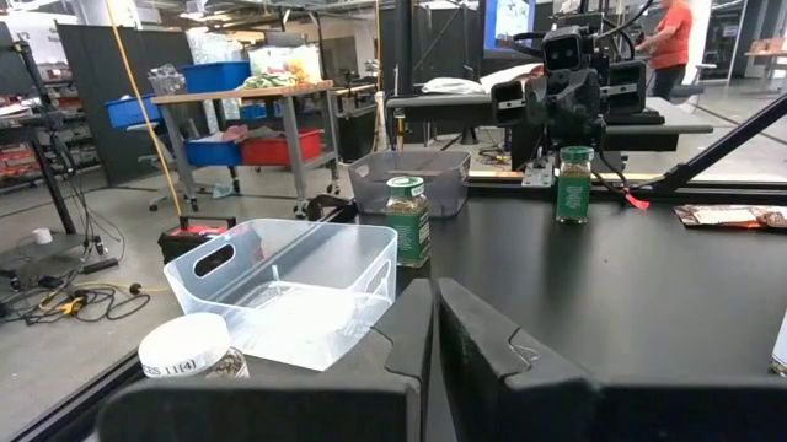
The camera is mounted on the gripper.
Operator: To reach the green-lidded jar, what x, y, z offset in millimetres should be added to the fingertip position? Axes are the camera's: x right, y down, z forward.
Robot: (1, -26, 368)
